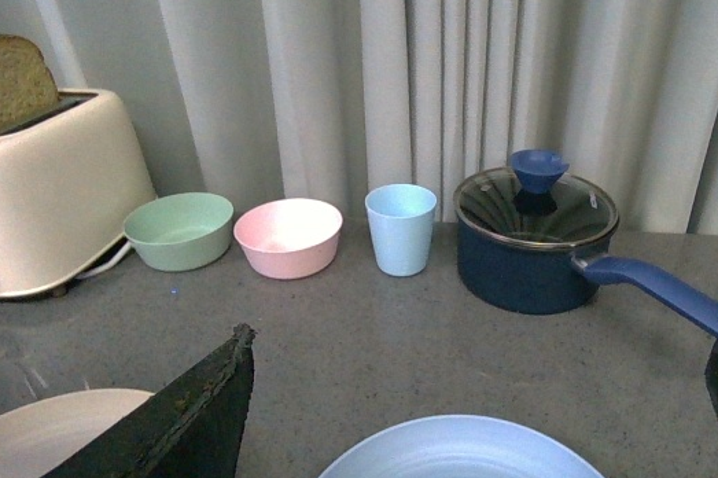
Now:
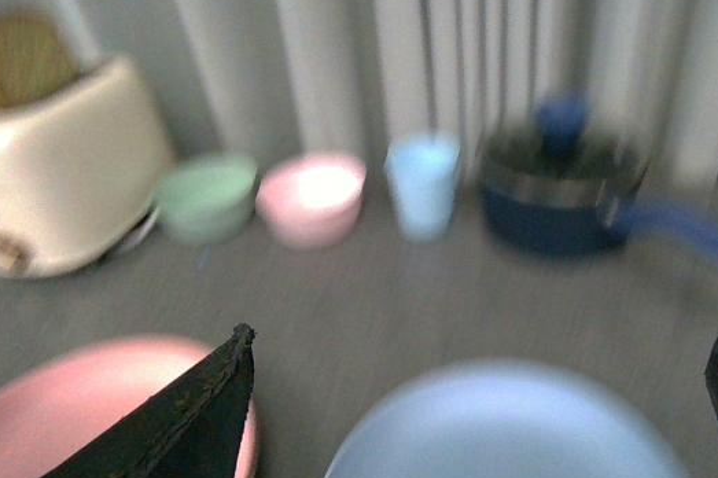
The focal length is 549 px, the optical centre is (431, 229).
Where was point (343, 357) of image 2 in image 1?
[311, 399]
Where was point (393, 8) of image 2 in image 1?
[379, 56]
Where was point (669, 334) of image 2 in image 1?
[634, 388]
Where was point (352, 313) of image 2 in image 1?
[322, 354]
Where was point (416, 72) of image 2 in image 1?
[399, 117]
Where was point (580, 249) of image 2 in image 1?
[551, 299]
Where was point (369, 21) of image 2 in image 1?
[356, 66]
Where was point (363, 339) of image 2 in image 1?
[331, 382]
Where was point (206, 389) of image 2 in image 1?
on the gripper
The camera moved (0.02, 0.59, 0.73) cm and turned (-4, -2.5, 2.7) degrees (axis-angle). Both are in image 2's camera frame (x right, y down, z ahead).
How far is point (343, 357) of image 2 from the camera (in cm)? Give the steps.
In image 1: (311, 399)
Lens distortion: small
Corrected for the turn = (311, 399) rotated by (4, 2.5, -2.7) degrees = (345, 361)
Parallax in y = 361 - 357 = 4 px, too small to triangulate
Depth ≈ 44.4 cm
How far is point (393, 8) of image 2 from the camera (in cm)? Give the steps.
In image 1: (379, 56)
Lens distortion: small
Corrected for the turn = (379, 56) rotated by (4, 2.5, -2.7) degrees = (393, 16)
Parallax in y = 16 - 8 = 8 px, too small to triangulate
Depth ≈ 57.2 cm
